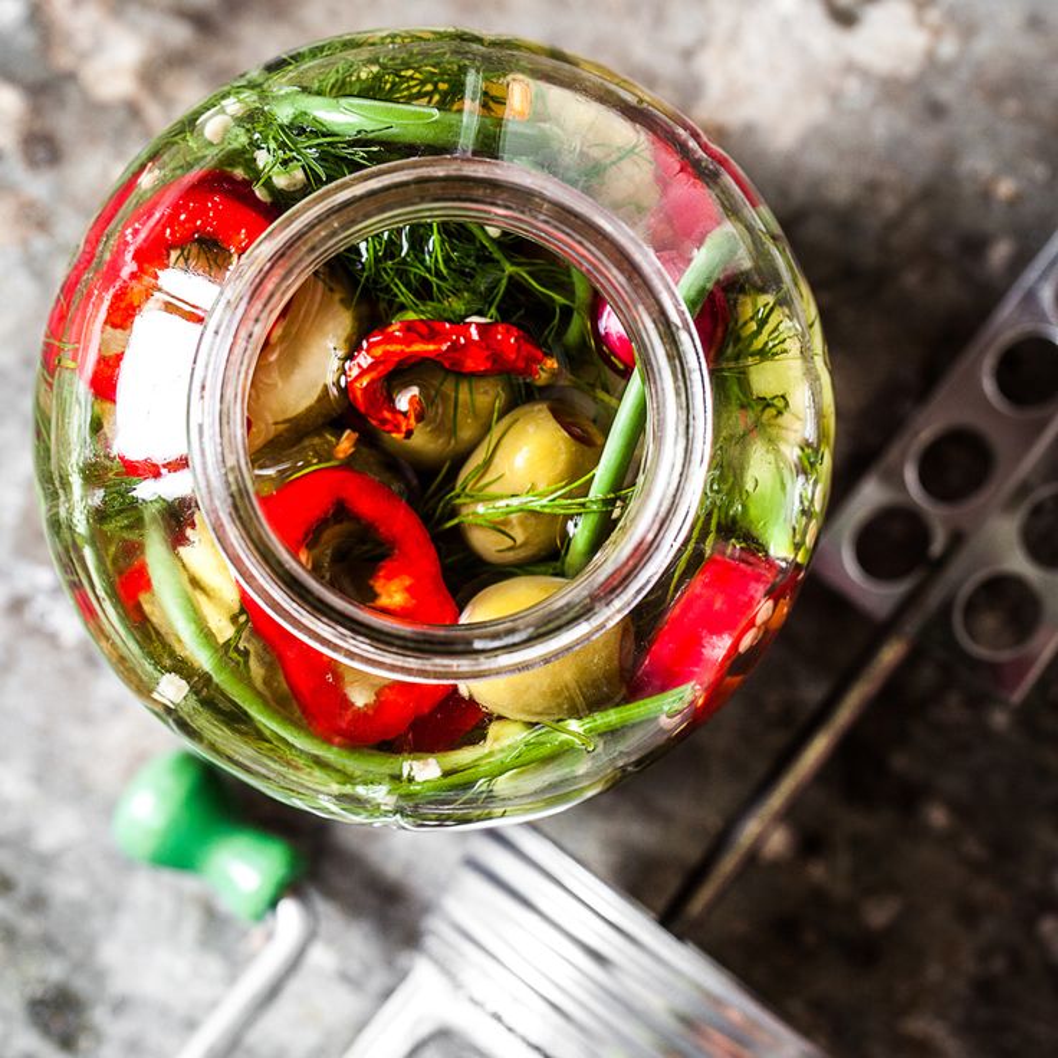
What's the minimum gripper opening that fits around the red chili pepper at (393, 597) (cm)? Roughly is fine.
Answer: 4cm
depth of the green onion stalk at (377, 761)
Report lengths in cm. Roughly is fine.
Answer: 28cm
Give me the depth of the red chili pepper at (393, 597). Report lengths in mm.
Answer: 270mm
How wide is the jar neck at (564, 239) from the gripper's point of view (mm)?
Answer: 70mm
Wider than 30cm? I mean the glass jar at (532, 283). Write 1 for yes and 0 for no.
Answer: 0
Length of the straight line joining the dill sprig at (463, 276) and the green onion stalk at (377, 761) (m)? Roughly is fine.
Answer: 0.07m
